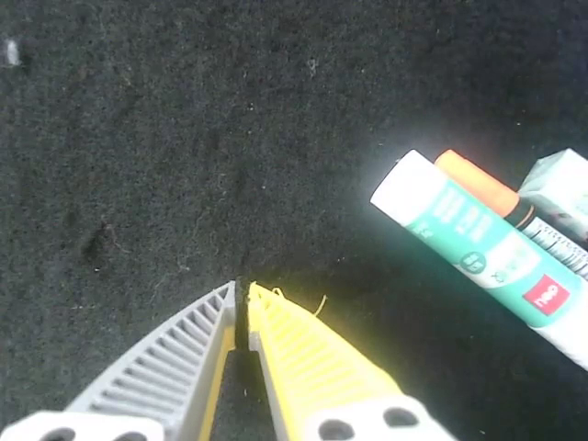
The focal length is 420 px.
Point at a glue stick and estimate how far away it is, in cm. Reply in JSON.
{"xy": [417, 195], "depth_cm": 12.4}
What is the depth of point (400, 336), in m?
0.141
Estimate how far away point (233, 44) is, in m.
0.149
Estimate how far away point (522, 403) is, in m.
0.138
